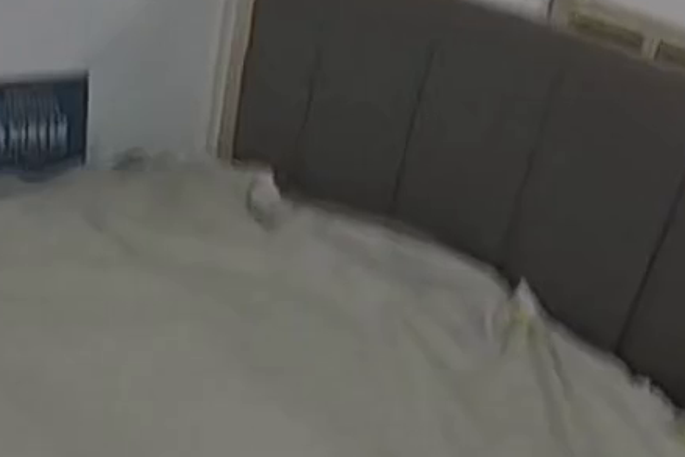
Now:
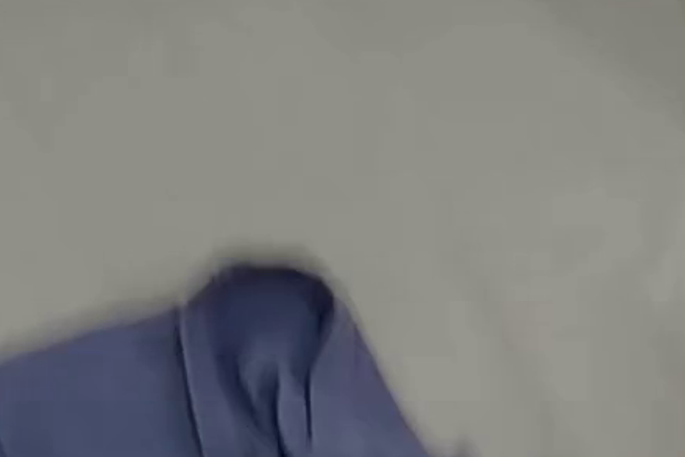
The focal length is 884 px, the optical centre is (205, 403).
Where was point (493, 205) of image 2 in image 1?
out of view
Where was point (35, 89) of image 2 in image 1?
out of view
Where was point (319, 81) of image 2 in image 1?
out of view
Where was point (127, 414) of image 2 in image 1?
out of view
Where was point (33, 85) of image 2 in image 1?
out of view
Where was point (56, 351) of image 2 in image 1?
out of view
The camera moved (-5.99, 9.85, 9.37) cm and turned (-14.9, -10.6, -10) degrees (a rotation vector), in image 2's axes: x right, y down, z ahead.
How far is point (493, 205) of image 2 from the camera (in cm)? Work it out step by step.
Same point in image 1: out of view, so can't triangulate
Depth by eye ~ 39.9 cm
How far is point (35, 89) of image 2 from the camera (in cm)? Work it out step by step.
Same point in image 1: out of view, so can't triangulate
Depth by eye ~ 40.6 cm
